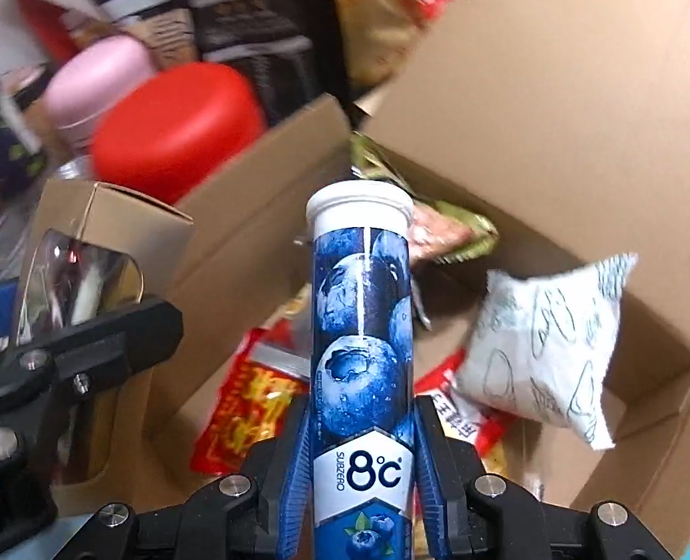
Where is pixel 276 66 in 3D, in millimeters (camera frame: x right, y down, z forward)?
(-52, -157, 270)

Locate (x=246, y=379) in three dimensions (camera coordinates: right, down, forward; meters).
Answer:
(-0.057, 0.057, 0.225)

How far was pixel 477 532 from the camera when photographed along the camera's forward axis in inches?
2.52

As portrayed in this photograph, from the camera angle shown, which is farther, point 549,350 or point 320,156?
point 320,156

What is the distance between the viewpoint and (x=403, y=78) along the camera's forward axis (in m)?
0.225

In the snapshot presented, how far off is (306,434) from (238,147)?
0.150 metres

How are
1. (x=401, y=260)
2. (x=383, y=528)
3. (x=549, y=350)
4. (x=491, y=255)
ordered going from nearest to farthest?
1. (x=383, y=528)
2. (x=401, y=260)
3. (x=549, y=350)
4. (x=491, y=255)

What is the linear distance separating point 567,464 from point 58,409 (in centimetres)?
24.3

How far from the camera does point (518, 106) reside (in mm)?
190

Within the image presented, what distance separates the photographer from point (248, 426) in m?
0.212

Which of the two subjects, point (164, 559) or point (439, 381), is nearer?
point (164, 559)

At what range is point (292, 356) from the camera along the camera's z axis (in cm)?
22.4

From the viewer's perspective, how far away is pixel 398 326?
10.3 centimetres

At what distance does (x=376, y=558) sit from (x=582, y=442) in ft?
0.600

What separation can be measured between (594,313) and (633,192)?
6.7 cm

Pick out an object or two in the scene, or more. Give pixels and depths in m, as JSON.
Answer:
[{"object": "white pouch", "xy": [545, 343], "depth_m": 0.150}]

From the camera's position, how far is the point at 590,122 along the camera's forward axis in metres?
0.170

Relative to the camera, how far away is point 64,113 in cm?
25.1
